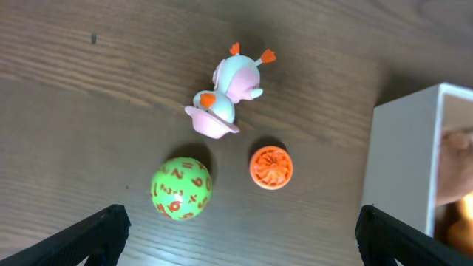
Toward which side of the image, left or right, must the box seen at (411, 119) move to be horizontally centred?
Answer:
Left
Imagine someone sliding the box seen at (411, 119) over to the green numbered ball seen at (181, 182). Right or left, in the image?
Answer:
Left
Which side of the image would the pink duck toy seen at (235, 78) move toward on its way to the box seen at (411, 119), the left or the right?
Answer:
Right
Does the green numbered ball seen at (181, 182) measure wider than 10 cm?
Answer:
No
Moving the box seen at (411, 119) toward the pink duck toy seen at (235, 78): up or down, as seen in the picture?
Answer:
Up
